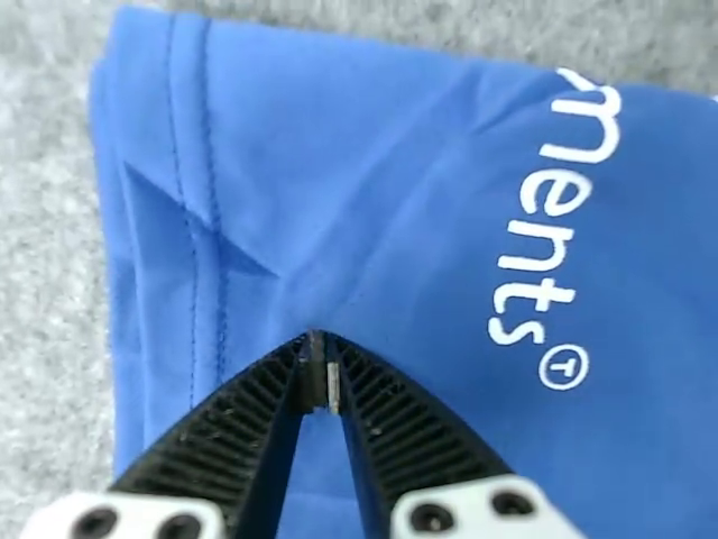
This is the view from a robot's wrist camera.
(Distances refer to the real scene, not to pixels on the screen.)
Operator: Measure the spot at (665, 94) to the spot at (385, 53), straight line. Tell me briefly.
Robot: Approximately 2.4 in.
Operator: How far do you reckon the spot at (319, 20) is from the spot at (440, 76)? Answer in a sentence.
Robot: They're about 1.1 in apart.
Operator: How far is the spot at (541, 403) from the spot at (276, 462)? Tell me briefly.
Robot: About 2.9 in, straight-line.
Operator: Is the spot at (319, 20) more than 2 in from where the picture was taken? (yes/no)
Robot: yes
